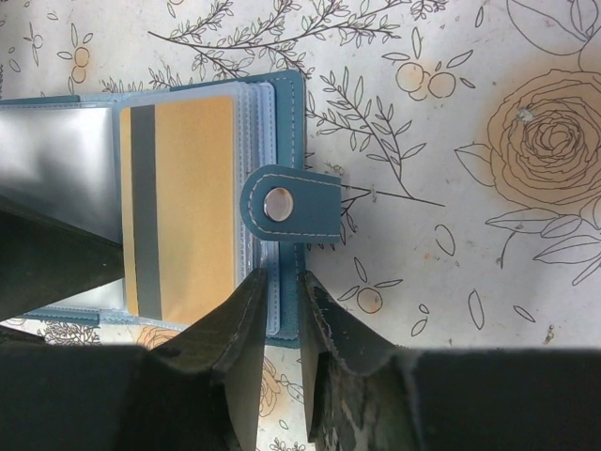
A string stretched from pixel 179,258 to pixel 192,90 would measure 6.3 cm.
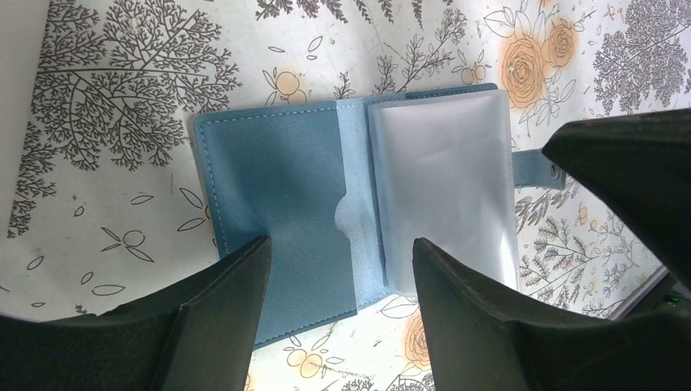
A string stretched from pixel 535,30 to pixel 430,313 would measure 19.4 cm.
